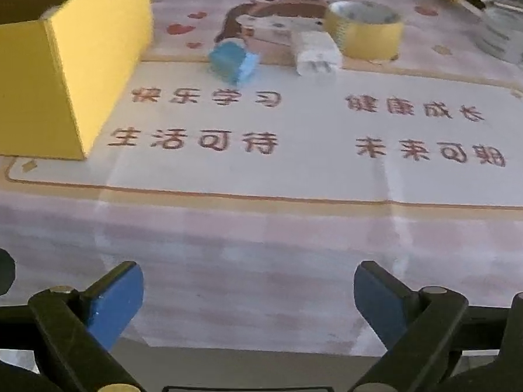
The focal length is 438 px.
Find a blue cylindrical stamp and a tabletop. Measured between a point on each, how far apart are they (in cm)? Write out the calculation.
Blue cylindrical stamp: at (233, 60), depth ~ 40.6 cm
Tabletop: at (262, 243), depth ~ 27.3 cm
Gap in the image plane ~ 15.0 cm
Depth gap = 40.6 - 27.3 = 13.3 cm
Distance = sqrt(gap in the image plane**2 + depth gap**2) = sqrt(15.0**2 + 13.3**2) = 20.0 cm
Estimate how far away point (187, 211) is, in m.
0.288
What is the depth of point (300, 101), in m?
0.389
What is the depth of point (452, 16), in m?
0.580
